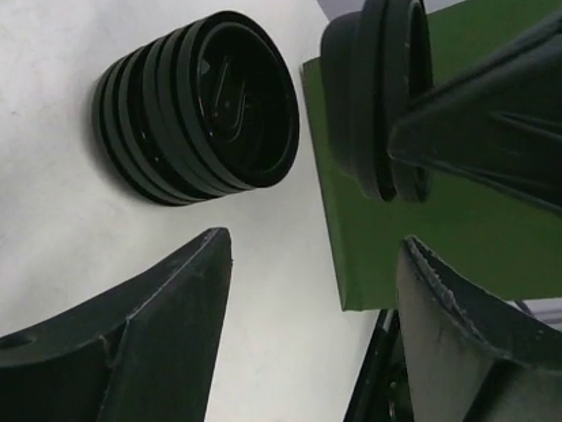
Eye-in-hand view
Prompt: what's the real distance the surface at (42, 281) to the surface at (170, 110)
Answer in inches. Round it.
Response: 4 inches

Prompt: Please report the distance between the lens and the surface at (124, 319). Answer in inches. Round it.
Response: 3 inches

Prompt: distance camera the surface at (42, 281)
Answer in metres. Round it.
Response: 0.26 metres

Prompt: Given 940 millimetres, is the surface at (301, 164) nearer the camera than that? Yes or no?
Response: yes

